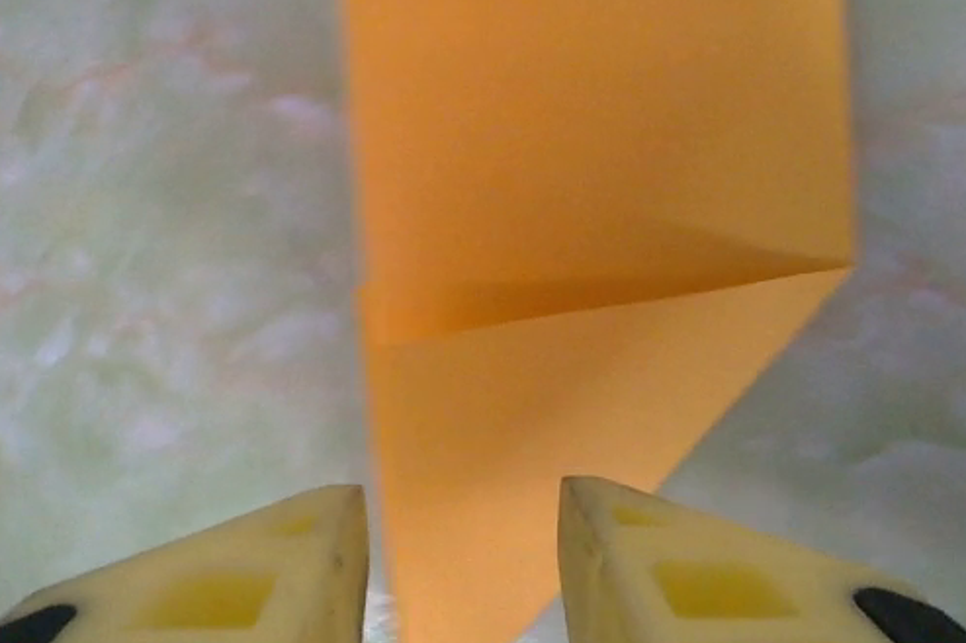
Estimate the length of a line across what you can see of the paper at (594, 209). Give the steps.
Real size ≈ 10.3 cm
Edge pixels: (360, 225), (849, 192)
Size in the image = √((849 − 360)² + (225 − 192)²) = 490 px
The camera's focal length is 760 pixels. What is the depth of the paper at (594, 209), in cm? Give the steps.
Depth = focal length × real size / size in the image = 760 × 10.3 / 490 = 16.0 cm
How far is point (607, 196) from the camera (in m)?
0.151
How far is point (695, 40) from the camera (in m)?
0.152
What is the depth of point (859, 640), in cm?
5.7
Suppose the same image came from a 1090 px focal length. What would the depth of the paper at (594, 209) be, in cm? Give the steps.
Depth = focal length × real size / size in the image = 1090 × 10.3 / 490 = 22.9 cm
